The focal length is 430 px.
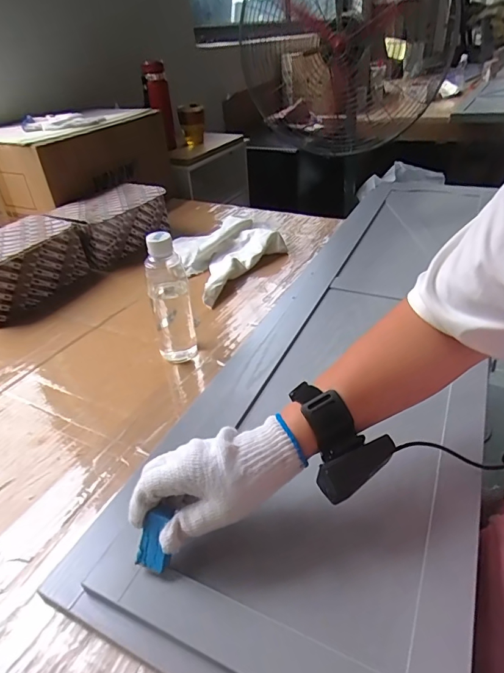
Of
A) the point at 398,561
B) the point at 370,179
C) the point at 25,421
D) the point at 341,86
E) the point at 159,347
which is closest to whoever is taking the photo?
the point at 398,561

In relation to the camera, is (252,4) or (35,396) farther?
(252,4)

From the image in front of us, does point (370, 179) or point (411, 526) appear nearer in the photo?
point (411, 526)

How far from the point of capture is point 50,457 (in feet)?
1.712

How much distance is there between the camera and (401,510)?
41.5cm

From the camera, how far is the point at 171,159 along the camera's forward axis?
1341mm

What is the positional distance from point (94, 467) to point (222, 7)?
7.293 feet

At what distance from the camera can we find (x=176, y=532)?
0.344 meters

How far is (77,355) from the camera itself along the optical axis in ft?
2.283

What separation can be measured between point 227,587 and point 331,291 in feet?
1.679

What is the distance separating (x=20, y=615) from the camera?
372 mm

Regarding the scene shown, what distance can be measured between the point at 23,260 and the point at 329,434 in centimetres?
68.5

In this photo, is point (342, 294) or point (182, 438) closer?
point (182, 438)

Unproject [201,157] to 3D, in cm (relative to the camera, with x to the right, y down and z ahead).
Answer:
(-16.6, -58.9, 142.4)

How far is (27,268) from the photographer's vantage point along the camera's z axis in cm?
80.1

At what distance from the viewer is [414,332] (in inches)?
14.37

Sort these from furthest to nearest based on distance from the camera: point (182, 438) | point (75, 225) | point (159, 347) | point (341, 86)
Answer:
point (341, 86), point (75, 225), point (159, 347), point (182, 438)

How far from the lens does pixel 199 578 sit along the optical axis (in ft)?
1.193

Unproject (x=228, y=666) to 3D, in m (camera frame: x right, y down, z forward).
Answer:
(-0.017, 0.238, 0.311)

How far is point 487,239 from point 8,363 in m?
0.695

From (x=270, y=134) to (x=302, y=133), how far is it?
0.532 ft

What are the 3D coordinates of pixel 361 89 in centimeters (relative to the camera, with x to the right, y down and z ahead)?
(62.2, -140.1, 245.0)

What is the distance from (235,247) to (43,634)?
746 mm
